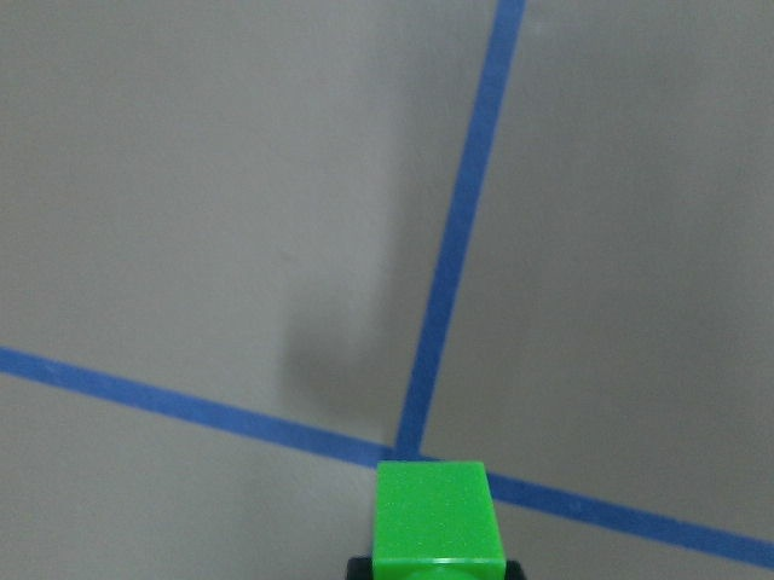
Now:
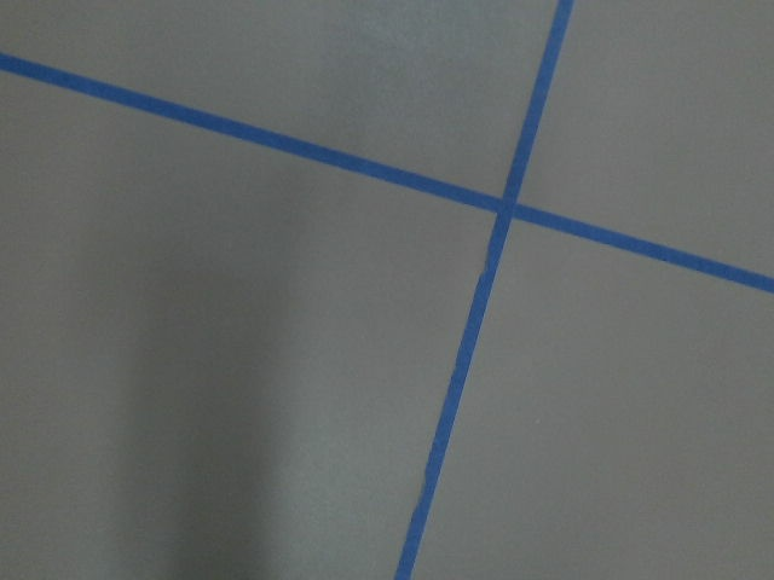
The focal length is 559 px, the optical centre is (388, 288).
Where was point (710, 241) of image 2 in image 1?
out of view
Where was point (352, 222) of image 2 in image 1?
out of view
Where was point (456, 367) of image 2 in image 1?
out of view
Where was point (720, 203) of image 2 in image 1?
out of view
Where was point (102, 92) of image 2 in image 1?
out of view
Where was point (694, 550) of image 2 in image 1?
out of view
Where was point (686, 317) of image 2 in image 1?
out of view
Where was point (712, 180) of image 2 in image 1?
out of view
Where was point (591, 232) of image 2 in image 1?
out of view
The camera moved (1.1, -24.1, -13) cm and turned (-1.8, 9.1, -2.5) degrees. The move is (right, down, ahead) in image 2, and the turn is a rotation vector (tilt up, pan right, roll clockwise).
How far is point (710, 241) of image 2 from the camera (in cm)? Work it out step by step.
Same point in image 1: out of view, so can't triangulate
Estimated depth ≈ 37.7 cm
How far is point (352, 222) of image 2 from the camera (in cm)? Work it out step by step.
Same point in image 1: out of view, so can't triangulate
Estimated depth ≈ 35.4 cm
